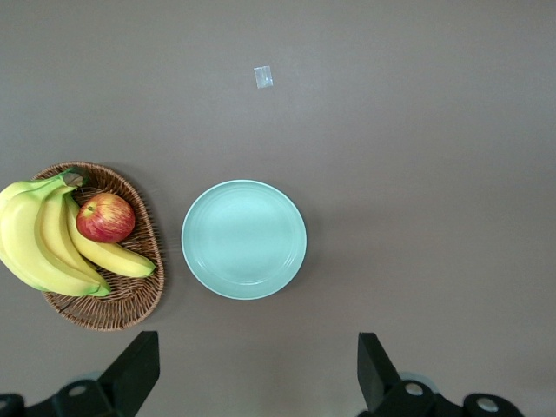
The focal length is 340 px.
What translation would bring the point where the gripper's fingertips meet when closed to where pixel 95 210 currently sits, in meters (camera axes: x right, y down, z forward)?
(-0.252, -0.065, 0.312)

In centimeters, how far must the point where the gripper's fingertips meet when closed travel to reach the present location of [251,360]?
48.7

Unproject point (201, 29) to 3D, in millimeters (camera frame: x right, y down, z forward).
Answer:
(-118, -270, 495)

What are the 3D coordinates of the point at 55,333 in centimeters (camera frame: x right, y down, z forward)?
(-40.1, 21.5, 59.3)

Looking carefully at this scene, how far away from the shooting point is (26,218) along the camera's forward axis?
43.6 cm

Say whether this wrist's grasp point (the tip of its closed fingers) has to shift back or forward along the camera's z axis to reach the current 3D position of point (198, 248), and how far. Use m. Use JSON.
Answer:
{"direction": "forward", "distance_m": 0.386}

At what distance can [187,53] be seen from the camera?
50.1 centimetres

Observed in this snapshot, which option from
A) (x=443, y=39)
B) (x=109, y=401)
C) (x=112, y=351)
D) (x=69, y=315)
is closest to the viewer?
(x=109, y=401)

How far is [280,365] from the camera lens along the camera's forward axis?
0.607 m

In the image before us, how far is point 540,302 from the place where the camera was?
582mm

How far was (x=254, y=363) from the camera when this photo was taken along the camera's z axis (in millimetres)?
606

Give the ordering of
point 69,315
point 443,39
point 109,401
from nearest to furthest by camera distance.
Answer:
point 109,401, point 443,39, point 69,315

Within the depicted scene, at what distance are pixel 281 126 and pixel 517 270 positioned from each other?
470 millimetres

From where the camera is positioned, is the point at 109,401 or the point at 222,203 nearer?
the point at 109,401

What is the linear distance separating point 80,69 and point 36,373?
0.539 meters

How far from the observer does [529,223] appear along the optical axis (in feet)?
1.821

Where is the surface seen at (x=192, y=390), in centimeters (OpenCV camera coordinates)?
(-16.3, 32.9, 61.7)

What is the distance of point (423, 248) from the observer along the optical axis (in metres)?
0.564

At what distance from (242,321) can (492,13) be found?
622 millimetres

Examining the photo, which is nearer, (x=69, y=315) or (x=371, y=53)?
(x=371, y=53)

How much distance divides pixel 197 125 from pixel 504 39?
479 millimetres

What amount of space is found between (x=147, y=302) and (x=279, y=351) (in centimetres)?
24.4

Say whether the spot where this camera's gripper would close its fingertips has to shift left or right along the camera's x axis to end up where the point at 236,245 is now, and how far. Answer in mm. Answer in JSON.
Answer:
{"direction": "left", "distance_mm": 62}

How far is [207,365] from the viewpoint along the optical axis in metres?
0.607

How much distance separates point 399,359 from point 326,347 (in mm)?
135

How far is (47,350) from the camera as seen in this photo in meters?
0.600
